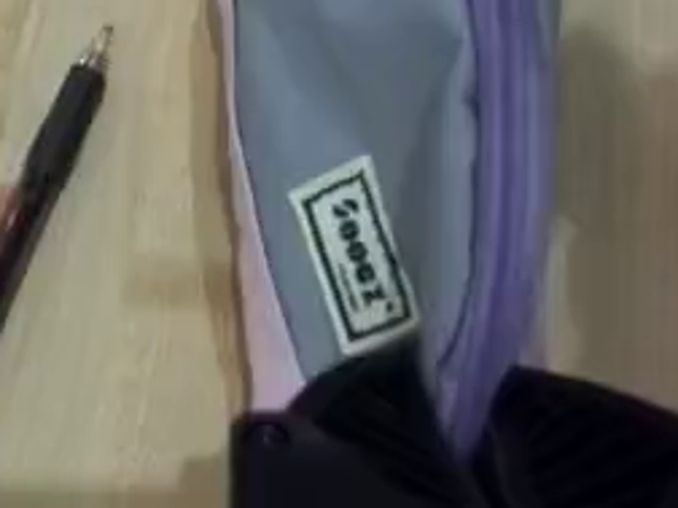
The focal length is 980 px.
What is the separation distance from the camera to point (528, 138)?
0.664ft

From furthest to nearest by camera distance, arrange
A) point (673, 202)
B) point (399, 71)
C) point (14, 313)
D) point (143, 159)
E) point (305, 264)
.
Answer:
point (673, 202) > point (143, 159) > point (14, 313) > point (305, 264) > point (399, 71)

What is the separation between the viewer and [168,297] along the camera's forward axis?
0.838 ft

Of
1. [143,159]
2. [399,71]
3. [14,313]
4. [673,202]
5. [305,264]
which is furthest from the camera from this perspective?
[673,202]

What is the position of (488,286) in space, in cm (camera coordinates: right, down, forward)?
(2.7, 0.6, 18.6)

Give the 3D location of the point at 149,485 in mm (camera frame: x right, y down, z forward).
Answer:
(-47, 57, 236)

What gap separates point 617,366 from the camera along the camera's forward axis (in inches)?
10.72

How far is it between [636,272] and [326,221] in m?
0.106

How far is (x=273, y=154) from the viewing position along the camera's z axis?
0.229 m

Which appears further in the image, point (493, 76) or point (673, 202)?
point (673, 202)

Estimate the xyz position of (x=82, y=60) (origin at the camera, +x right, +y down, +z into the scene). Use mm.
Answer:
(-73, -55, 276)

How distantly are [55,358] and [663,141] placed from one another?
18.5 cm

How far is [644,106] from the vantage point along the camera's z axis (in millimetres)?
305

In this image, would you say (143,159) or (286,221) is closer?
(286,221)

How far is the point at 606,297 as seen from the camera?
279 mm

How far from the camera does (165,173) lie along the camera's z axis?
26.9 centimetres

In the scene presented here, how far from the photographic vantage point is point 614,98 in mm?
304

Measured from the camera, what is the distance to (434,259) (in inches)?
7.70

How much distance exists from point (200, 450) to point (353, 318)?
0.058 meters

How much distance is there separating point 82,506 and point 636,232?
170 millimetres

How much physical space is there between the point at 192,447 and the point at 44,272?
0.061 meters

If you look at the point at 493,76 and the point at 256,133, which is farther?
the point at 256,133

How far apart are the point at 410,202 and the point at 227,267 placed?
75 mm
